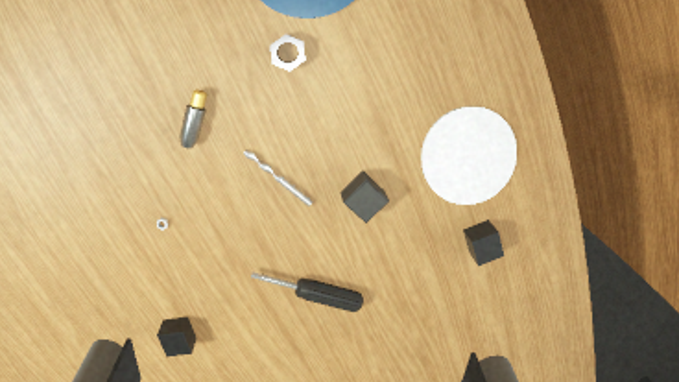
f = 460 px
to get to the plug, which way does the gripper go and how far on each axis You'd move 94 mm left, 3 mm up and 270 mm forward.
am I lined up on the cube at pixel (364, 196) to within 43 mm No.
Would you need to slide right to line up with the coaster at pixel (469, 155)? Yes.
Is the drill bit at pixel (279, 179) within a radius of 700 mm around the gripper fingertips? Yes.
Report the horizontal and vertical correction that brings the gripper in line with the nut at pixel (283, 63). It needs 21 mm left and 45 mm up.
